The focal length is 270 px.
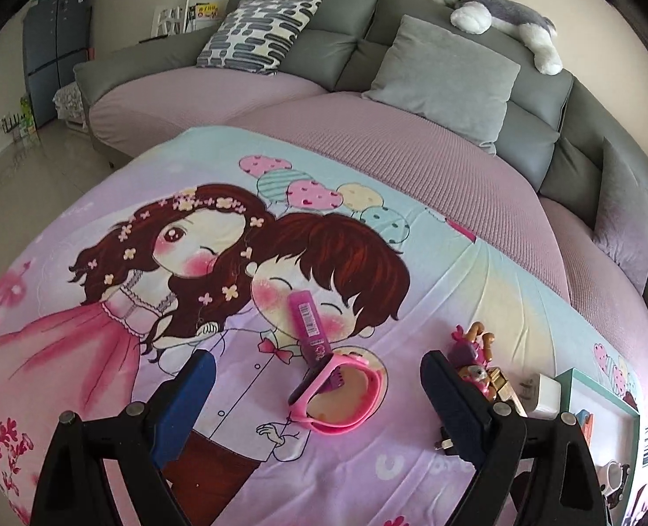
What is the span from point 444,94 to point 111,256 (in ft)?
2.585

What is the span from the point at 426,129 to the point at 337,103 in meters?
0.225

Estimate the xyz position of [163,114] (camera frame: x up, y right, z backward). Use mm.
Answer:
(383, -399, -515)

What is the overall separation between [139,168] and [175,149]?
0.204ft

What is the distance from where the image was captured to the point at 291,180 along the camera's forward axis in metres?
0.308

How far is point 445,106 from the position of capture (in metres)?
0.584

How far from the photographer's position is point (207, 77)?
66.1 cm

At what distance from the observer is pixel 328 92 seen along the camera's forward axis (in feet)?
2.734

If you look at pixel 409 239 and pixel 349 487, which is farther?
pixel 409 239

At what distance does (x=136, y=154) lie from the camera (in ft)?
1.962

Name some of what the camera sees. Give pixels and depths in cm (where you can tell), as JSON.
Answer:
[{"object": "pink watch", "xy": [340, 398], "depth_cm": 17.4}, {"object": "magenta tube", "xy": [309, 328], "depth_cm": 19.3}, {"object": "cabinet", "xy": [54, 65]}]

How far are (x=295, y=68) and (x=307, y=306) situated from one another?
95.5 cm

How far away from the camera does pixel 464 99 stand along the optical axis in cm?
56.3

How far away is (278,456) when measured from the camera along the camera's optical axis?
0.453ft

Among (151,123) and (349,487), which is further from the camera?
(151,123)

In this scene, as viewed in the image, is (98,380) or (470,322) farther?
(470,322)

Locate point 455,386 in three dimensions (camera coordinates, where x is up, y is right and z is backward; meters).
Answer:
(-0.043, 0.047, -0.081)

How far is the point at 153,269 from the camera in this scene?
201mm
